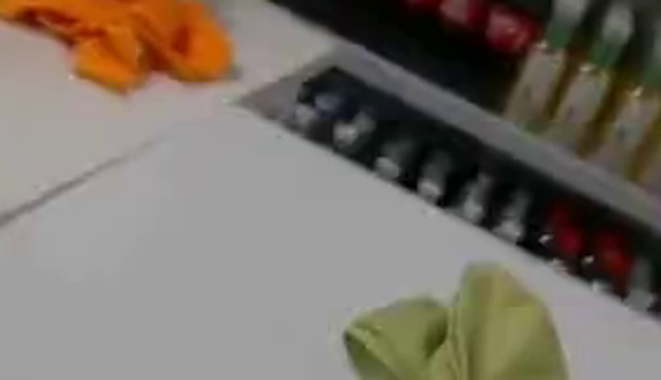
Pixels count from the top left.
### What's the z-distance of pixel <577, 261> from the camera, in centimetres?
113.4 cm.

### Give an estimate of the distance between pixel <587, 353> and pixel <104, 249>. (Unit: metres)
0.322 m.

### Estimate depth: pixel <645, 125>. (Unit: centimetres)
106.4 cm.

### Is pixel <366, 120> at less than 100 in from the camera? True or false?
True.

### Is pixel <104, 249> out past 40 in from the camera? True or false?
False.

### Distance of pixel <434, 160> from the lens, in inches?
51.5 in.

